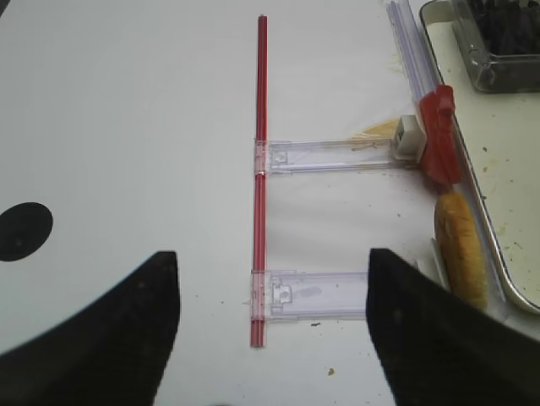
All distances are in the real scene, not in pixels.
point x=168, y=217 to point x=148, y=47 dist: 234 mm
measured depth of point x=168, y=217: 362 mm
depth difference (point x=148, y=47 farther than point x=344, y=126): 71 mm
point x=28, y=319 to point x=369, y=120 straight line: 343 mm
